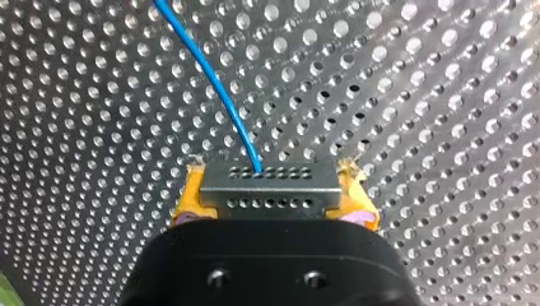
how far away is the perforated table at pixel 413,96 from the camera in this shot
24.5 cm
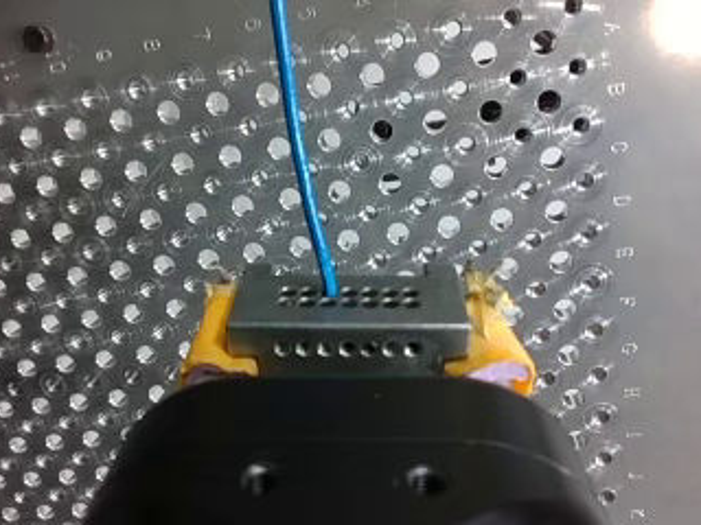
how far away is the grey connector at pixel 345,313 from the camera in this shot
12.1 cm
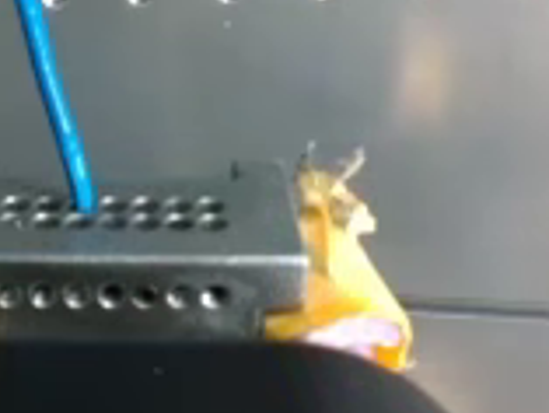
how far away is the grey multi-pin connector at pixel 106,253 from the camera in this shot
11.8 cm
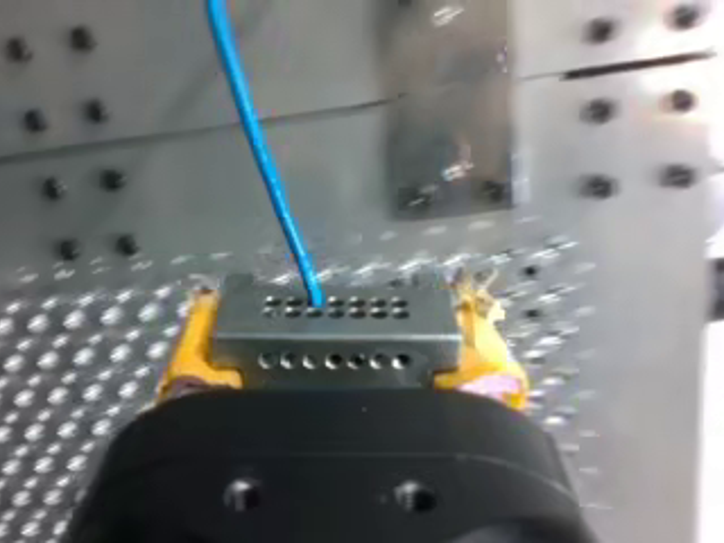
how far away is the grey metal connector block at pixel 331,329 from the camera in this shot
11.9 cm
